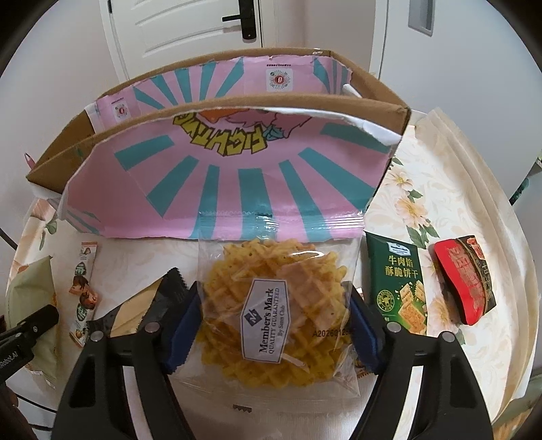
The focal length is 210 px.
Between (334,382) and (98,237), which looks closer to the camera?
(334,382)

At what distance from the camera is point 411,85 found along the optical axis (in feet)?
0.673

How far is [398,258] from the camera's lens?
0.123 meters

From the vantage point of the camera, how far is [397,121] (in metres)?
0.073

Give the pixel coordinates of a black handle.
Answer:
(249, 20)

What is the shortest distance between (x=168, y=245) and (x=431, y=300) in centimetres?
21.1

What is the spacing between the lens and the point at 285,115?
0.076m

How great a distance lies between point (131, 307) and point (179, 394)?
68mm

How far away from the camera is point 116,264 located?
0.476ft

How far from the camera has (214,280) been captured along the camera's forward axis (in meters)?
0.105

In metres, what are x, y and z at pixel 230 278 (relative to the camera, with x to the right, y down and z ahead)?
(-0.021, 0.024, 0.104)

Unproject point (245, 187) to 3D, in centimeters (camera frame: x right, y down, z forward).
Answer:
(-1.4, -2.5, 11.4)

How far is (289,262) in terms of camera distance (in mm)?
107

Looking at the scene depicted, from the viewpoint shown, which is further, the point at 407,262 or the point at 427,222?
the point at 427,222

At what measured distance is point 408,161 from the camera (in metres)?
0.203

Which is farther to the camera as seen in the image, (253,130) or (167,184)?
(167,184)

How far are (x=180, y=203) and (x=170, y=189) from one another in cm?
1.4
